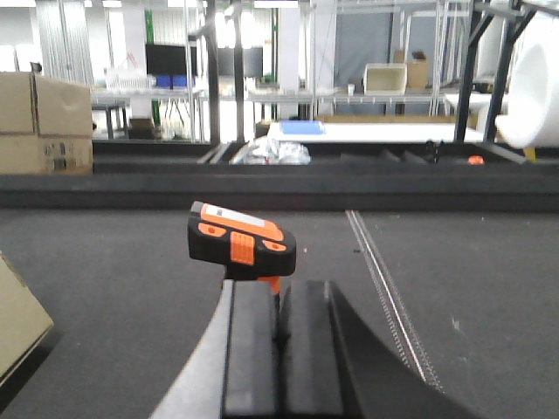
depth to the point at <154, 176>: 36.9 inches
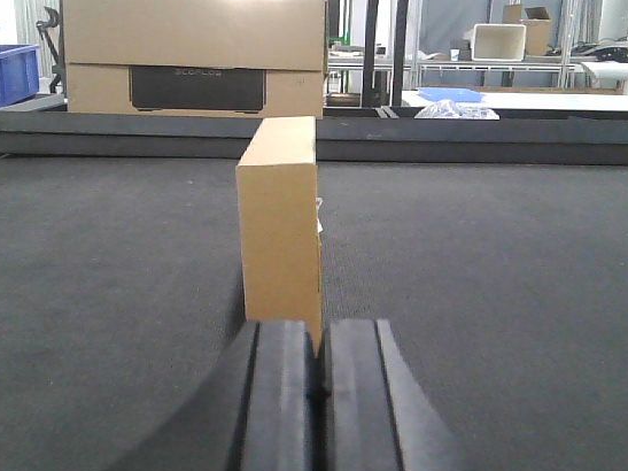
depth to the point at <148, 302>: 19.6 inches
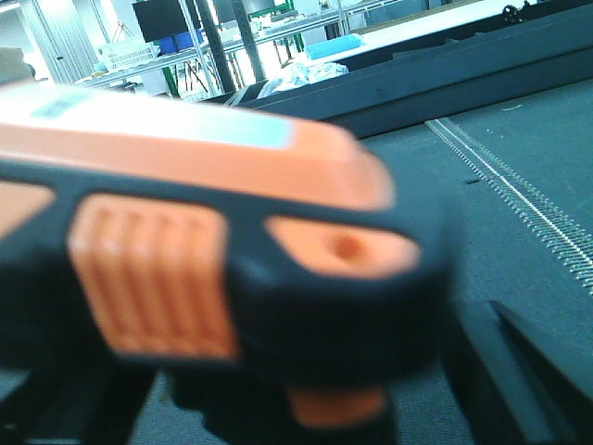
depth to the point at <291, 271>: 2.4 inches
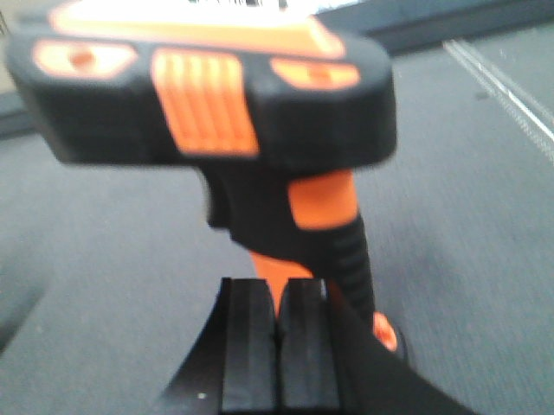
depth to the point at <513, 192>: 11.7 inches
